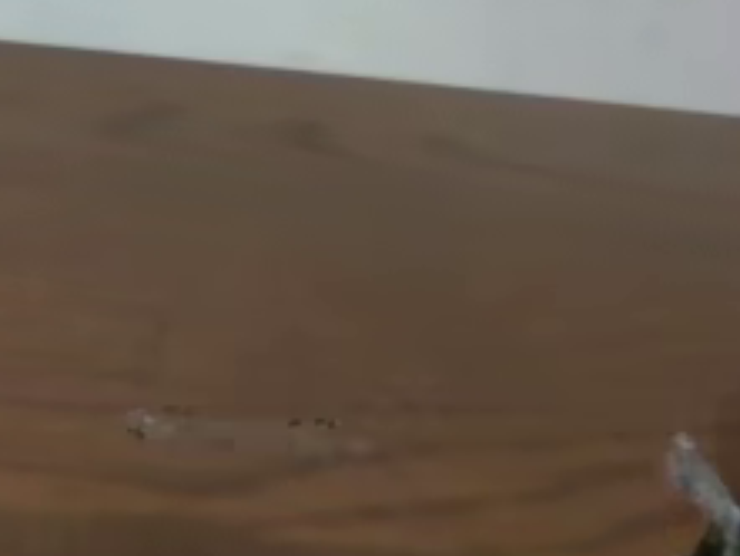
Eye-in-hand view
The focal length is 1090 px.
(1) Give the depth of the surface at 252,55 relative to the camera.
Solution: 24.1 inches.
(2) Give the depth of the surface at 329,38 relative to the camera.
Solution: 24.1 inches.
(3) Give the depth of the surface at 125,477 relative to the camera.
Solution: 13.1 inches.
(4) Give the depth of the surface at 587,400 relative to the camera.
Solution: 16.6 inches.
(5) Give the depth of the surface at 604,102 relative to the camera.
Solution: 26.1 inches.
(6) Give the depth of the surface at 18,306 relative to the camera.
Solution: 15.3 inches.
